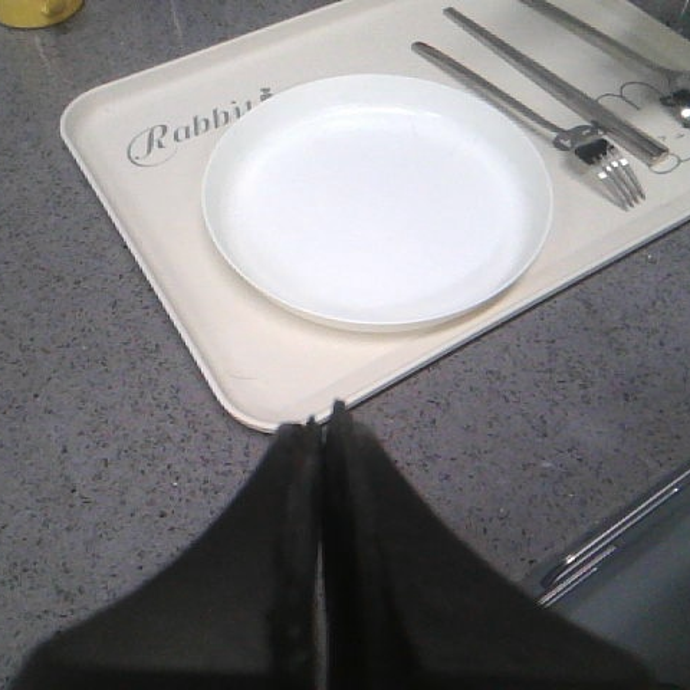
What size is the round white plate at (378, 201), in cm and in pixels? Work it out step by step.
True size ≈ 18.1 cm
Edges: (203, 202), (551, 202)
Size in pixels = 551 − 203 = 348 px
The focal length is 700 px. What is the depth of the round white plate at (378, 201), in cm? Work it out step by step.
Depth = focal length × true size ÷ size in pixels = 700 × 18.1 ÷ 348 = 36.4 cm
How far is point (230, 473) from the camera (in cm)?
30.2
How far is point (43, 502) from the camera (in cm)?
29.5
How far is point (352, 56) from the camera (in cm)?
46.8
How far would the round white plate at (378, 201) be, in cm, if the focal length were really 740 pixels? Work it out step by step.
Depth = focal length × true size ÷ size in pixels = 740 × 18.1 ÷ 348 = 38.5 cm
